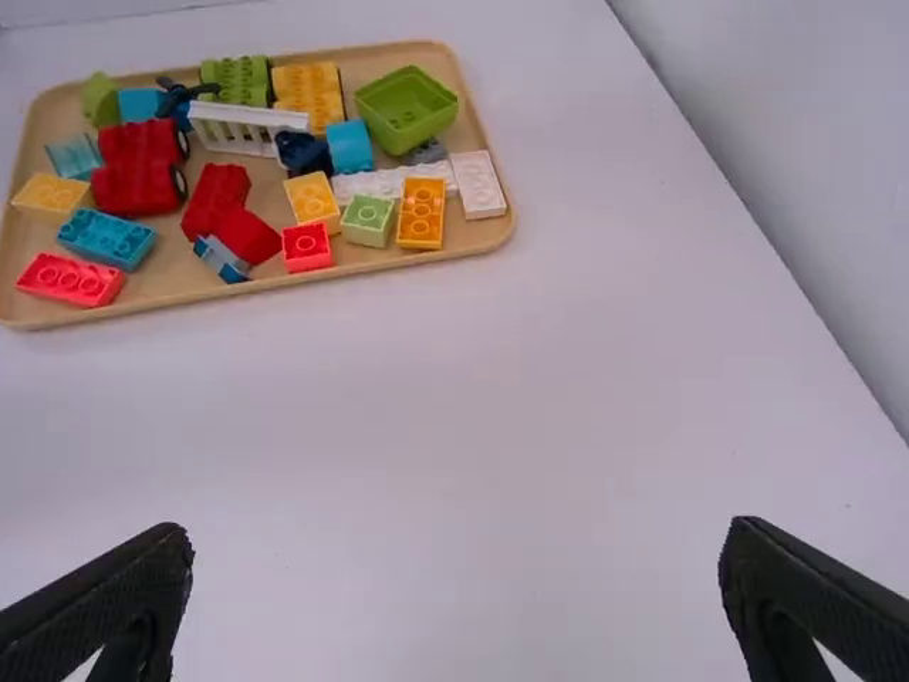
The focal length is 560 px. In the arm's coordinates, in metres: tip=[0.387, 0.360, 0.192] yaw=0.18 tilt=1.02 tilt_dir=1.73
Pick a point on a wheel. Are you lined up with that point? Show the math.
Wheel: pixel (178, 178)
Spot straight below the gripper: (448, 650)
Gap right in the picture: about -0.213 m
Gap up in the picture: about 0.320 m
Picture right, in the arm's axes = (cos(yaw), sin(yaw)) = (cos(0.18), sin(0.18)) = (0.984, 0.179)
Picture up, in the arm's axes = (-sin(yaw), cos(yaw)) = (-0.179, 0.984)
Move = gap right * picture right + gap up * picture up = -0.213 * (0.984, 0.179) + 0.320 * (-0.179, 0.984) = (-0.267, 0.277) m
Target = tip + move = (0.387, 0.360) + (-0.267, 0.277) = (0.120, 0.637) m
Length of the move = sqrt((-0.267)^2 + 0.277^2) = 0.385 m
Lined up (within 0.02 m)? 0.385 >= 0.02, so no
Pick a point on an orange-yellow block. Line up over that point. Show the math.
Orange-yellow block: pixel (421, 216)
Spot straight below the gripper: (448, 650)
Gap right in the picture: about -0.022 m
Gap up in the picture: about 0.279 m
Picture right, in the arm's axes = (cos(yaw), sin(yaw)) = (cos(0.18), sin(0.18)) = (0.984, 0.179)
Picture up, in the arm's axes = (-sin(yaw), cos(yaw)) = (-0.179, 0.984)
Move = gap right * picture right + gap up * picture up = -0.022 * (0.984, 0.179) + 0.279 * (-0.179, 0.984) = (-0.072, 0.271) m
Target = tip + move = (0.387, 0.360) + (-0.072, 0.271) = (0.315, 0.631) m
Length of the move = sqrt((-0.072)^2 + 0.271^2) = 0.280 m
Lined up to begin with (within 0.02 m)? 0.280 >= 0.02, so no
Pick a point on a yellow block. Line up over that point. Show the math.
Yellow block: pixel (310, 198)
Spot straight below the gripper: (448, 650)
Gap right in the picture: about -0.105 m
Gap up in the picture: about 0.294 m
Picture right, in the arm's axes = (cos(yaw), sin(yaw)) = (cos(0.18), sin(0.18)) = (0.984, 0.179)
Picture up, in the arm's axes = (-sin(yaw), cos(yaw)) = (-0.179, 0.984)
Move = gap right * picture right + gap up * picture up = -0.105 * (0.984, 0.179) + 0.294 * (-0.179, 0.984) = (-0.156, 0.271) m
Target = tip + move = (0.387, 0.360) + (-0.156, 0.271) = (0.231, 0.631) m
Length of the move = sqrt((-0.156)^2 + 0.271^2) = 0.313 m
Lined up to begin with (within 0.02 m)? 0.313 >= 0.02, so no
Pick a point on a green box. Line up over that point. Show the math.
Green box: pixel (405, 107)
Spot straight below the gripper: (448, 650)
Gap right in the picture: about -0.040 m
Gap up in the picture: about 0.399 m
Picture right, in the arm's axes = (cos(yaw), sin(yaw)) = (cos(0.18), sin(0.18)) = (0.984, 0.179)
Picture up, in the arm's axes = (-sin(yaw), cos(yaw)) = (-0.179, 0.984)
Move = gap right * picture right + gap up * picture up = -0.040 * (0.984, 0.179) + 0.399 * (-0.179, 0.984) = (-0.111, 0.385) m
Target = tip + move = (0.387, 0.360) + (-0.111, 0.385) = (0.276, 0.745) m
Length of the move = sqrt((-0.111)^2 + 0.385^2) = 0.401 m
Lined up to begin with (within 0.02 m)? 0.401 >= 0.02, so no
